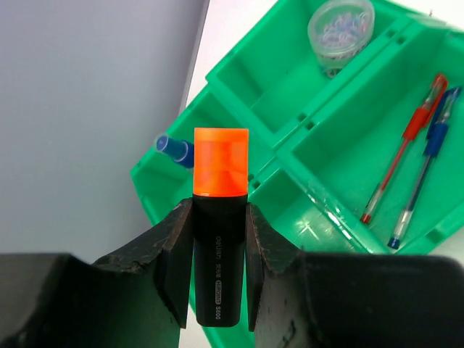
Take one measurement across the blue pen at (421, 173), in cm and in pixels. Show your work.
Actual span ≈ 14.5 cm
Edge pixels: (395, 248), (452, 88)
Apparent span = sqrt((452 - 395)^2 + (248 - 88)^2) = 170 px
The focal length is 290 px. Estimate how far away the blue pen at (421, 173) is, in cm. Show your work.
Distance = focal length * actual span / apparent span = 290 * 14.5 / 170 = 24.7 cm
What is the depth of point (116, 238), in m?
0.383
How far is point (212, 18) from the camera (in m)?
0.441
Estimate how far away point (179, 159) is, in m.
0.245
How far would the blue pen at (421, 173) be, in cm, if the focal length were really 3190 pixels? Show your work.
Distance = focal length * actual span / apparent span = 3190 * 14.5 / 170 = 272.1 cm
